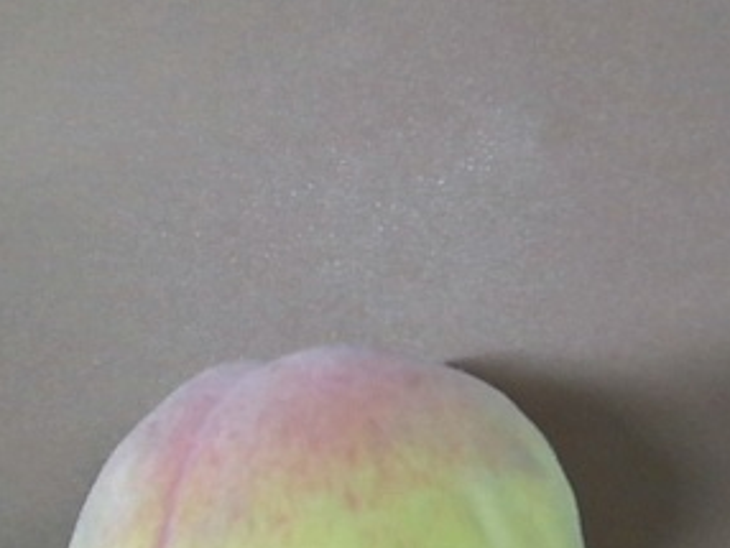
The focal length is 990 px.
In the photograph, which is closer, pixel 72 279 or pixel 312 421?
pixel 312 421

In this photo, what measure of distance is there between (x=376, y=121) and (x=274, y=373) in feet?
0.227

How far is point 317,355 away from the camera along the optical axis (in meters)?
0.151

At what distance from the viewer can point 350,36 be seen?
20.0 centimetres

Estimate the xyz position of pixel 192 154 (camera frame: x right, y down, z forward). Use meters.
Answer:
(-0.036, -0.025, 0.210)

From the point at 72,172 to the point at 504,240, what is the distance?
97mm

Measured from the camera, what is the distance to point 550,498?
0.139m

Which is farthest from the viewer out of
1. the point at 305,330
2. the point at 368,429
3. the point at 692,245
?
the point at 305,330

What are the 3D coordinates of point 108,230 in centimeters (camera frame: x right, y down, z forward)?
(-5.5, -0.9, 21.6)

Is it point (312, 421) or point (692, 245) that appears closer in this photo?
point (312, 421)

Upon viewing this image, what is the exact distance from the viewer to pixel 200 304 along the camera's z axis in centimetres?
20.8

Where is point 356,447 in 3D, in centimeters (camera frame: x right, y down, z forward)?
(-0.1, 2.3, 13.3)

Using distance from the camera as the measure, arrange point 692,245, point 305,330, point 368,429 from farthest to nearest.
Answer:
point 305,330
point 692,245
point 368,429

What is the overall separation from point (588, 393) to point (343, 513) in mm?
73

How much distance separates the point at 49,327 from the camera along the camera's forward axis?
8.64 inches

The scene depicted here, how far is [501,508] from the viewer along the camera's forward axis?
13.2cm

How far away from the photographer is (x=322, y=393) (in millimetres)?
140

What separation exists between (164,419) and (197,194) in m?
0.073

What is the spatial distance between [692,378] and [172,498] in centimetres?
9.7

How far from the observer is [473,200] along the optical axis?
0.191 m

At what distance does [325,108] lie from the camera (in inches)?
7.94

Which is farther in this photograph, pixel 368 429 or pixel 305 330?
pixel 305 330
